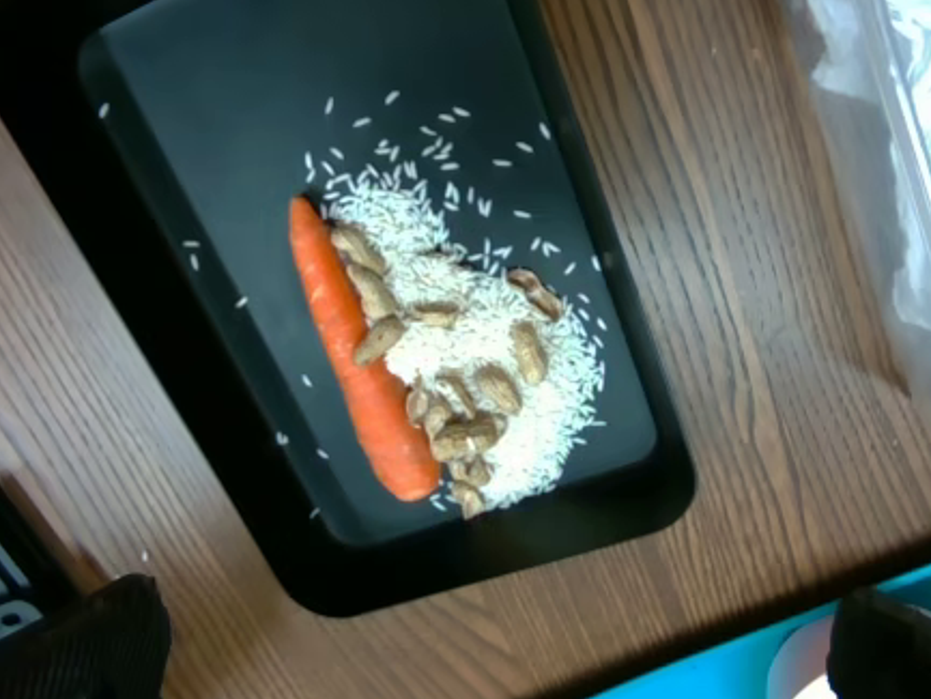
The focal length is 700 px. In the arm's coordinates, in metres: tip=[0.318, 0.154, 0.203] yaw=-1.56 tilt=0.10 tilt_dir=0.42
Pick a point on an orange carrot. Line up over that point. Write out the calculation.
Orange carrot: at (396, 444)
Going straight down, the gripper lands at: (521, 276)
Error right in the image ≈ -0.050 m
Error up in the image ≈ -0.065 m
Image right, in the arm's axes = (cos(yaw), sin(yaw)) = (cos(-1.56), sin(-1.56)) = (0.011, -1.000)
Image up, in the arm's axes = (-sin(yaw), cos(yaw)) = (1.000, 0.011)
Move = error right * image right + error up * image up = -0.050 * (0.011, -1.000) + (-0.065) * (1.000, 0.011) = (-0.066, 0.049) m
New position = tip + move = (0.318, 0.154) + (-0.066, 0.049) = (0.252, 0.203) m
Distance to move = sqrt((-0.066)^2 + 0.049^2) = 0.082 m
Lined up before moving (within 0.02 m)? 0.082 >= 0.02, so no
